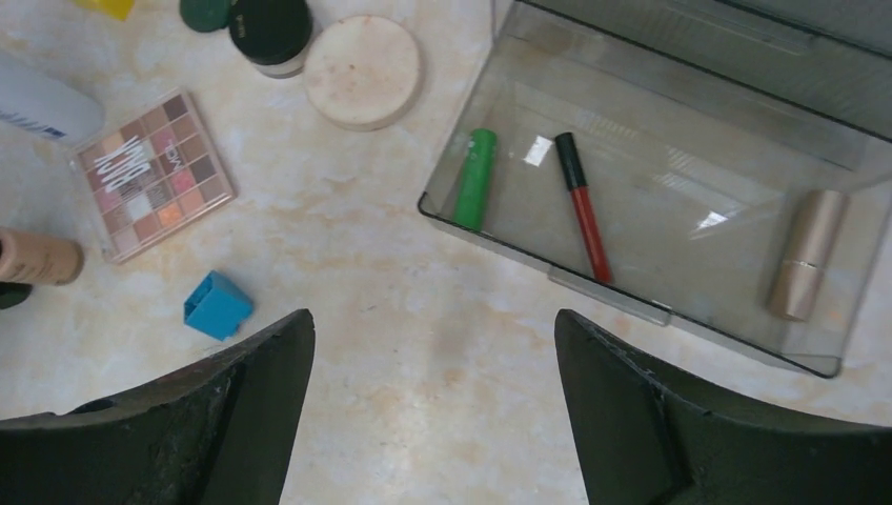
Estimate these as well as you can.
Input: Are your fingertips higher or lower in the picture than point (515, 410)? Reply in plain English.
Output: The fingertips are higher in the picture.
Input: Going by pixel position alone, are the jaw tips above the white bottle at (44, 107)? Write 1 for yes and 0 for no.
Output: 0.
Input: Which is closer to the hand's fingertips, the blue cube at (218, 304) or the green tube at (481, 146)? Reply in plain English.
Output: It's the green tube.
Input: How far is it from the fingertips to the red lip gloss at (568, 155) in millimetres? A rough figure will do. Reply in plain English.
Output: The gap is 189 mm.
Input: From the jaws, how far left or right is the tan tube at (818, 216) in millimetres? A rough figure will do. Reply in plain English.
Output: 227 mm right, approximately.
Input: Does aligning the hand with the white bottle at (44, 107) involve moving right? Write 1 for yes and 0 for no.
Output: 0
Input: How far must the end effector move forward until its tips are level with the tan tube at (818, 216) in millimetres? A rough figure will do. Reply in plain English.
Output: The tan tube at (818, 216): 110 mm.
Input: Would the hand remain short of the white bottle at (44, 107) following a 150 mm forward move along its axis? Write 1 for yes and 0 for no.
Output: 1
